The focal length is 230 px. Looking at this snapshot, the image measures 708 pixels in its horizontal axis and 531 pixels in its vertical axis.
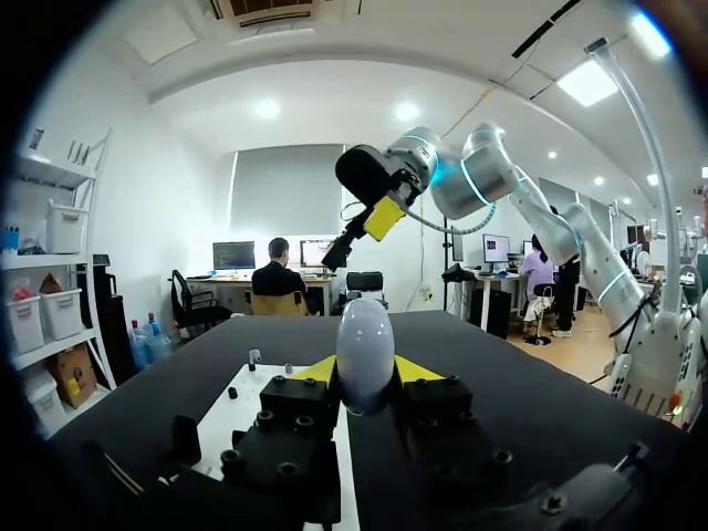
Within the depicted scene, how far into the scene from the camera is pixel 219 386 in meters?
0.245

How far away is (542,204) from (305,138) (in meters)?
2.900

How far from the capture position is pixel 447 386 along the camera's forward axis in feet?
0.255

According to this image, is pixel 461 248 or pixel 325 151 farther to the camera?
pixel 325 151

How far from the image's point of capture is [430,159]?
35.3 centimetres

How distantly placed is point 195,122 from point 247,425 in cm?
298.6

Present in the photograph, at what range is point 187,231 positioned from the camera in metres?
2.135

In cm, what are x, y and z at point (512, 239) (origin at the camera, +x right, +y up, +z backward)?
(223.9, 46.4, -300.9)

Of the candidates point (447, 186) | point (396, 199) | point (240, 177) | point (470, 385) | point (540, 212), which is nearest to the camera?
point (396, 199)

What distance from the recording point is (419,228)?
9.832 ft

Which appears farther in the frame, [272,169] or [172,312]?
[272,169]

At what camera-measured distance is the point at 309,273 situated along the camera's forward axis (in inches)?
100.31

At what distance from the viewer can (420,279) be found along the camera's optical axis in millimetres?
3015

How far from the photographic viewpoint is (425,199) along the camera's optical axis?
299.6 centimetres

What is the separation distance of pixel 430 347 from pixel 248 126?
2928 mm

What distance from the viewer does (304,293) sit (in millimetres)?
1651

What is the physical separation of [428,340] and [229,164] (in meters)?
3.463

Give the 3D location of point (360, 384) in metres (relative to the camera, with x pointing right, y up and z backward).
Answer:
(-0.002, -0.048, -0.090)

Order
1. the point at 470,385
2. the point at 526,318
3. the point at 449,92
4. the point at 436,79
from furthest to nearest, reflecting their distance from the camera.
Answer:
the point at 526,318 → the point at 449,92 → the point at 436,79 → the point at 470,385

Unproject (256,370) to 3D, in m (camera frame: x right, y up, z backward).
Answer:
(-0.165, -0.152, -0.303)

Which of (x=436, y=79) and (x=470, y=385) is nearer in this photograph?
(x=470, y=385)

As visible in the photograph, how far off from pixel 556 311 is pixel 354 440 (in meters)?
3.189

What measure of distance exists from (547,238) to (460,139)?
270.3 cm
